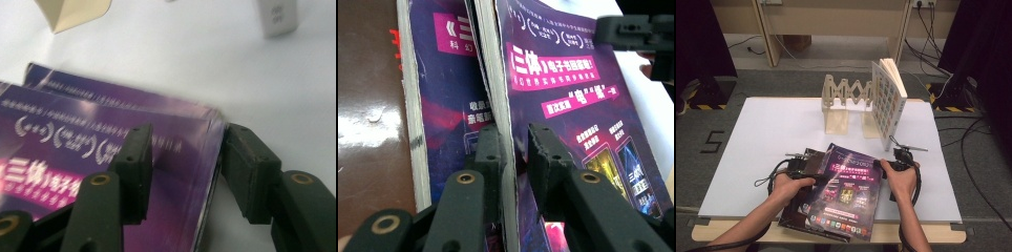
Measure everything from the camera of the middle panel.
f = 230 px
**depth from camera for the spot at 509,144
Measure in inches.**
Maybe 3.7 in.

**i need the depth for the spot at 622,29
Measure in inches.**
The depth is 8.0 in.

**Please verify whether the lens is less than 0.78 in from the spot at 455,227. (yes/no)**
No.

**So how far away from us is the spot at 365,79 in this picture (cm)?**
9.8 cm.

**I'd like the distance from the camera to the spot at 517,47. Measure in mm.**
Close to 132 mm.

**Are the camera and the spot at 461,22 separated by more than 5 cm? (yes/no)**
Yes.

